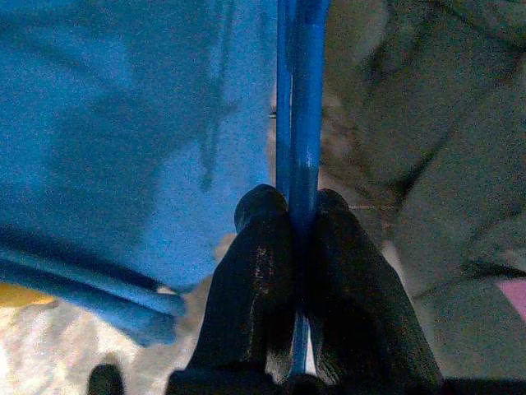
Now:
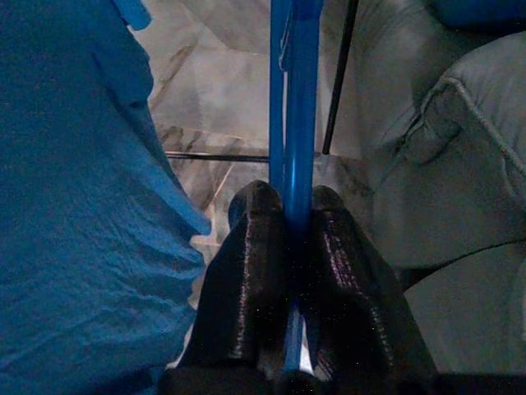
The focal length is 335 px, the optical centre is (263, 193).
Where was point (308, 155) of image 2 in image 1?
on the gripper
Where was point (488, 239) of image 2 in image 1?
[470, 99]
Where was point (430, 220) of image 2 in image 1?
[413, 112]
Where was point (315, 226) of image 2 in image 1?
on the gripper
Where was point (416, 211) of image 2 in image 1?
[398, 110]
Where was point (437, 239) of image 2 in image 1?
[423, 125]
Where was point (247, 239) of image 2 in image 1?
on the gripper
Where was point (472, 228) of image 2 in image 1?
[454, 96]
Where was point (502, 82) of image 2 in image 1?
out of view
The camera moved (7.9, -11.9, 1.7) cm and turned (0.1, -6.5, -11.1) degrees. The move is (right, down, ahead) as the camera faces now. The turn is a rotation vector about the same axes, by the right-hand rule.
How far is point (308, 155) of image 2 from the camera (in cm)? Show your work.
In image 1: it moves with the camera, so can't triangulate
Depth by eye ≈ 7.5 cm
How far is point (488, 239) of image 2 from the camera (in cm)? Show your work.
In image 1: (470, 99)
Lens distortion: small
Corrected for the turn = (470, 99) rotated by (-0.1, 6.5, 11.1) degrees = (542, 141)
Disparity in y = 141 - 239 = -98 px
Pixels from centre = 141 - 193 = -52 px
Depth = (focal length · move down - pixels from centre · move ahead) / disparity = (335 · (-11.9) - (-52) · 1.7) / (-98) = (-3986.5 - (-88.4)) / (-98) = -3898.1 / (-98) = 39.8 cm
